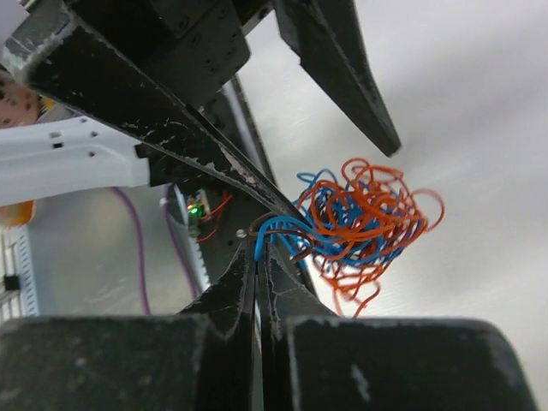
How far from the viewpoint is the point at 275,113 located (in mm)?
440

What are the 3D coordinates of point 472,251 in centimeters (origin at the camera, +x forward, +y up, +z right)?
(33.1, -4.0, 17.5)

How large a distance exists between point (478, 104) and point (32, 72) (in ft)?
1.18

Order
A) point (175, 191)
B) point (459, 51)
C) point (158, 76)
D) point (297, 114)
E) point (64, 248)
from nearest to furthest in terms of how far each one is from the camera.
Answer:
point (158, 76) < point (459, 51) < point (297, 114) < point (175, 191) < point (64, 248)

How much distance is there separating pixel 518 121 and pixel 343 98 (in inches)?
10.33

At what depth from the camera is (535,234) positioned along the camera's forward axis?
0.31 meters

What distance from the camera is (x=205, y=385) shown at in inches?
1.46

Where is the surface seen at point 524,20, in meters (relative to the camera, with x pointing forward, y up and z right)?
(0.334, 0.165, 0.222)

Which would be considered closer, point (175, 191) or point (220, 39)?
point (220, 39)

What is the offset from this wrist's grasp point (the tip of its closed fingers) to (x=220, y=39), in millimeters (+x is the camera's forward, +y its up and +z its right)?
(0, 85, -15)

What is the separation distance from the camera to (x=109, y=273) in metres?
0.53

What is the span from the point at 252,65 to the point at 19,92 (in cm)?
43.8

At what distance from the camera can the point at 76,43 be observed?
0.09m

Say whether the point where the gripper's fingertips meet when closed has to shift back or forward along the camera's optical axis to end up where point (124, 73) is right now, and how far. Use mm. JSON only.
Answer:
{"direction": "back", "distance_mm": 51}

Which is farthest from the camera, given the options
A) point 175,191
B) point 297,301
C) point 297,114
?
point 175,191

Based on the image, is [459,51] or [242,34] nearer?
[242,34]

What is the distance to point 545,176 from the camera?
0.31 meters

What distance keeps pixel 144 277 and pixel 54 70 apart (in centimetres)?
45.1

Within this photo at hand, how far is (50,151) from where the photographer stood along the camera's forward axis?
29.3 centimetres

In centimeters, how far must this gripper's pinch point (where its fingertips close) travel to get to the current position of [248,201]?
28.2

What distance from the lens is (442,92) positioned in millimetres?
358

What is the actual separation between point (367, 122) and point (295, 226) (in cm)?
5.2

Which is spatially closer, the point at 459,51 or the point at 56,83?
the point at 56,83

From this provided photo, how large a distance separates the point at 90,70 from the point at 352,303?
334 mm

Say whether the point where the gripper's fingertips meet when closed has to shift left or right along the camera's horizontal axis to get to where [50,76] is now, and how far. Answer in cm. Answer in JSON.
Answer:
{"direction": "left", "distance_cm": 4.7}

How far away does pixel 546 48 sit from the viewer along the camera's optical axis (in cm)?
32.4

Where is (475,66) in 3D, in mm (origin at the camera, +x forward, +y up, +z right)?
(348, 129, 187)
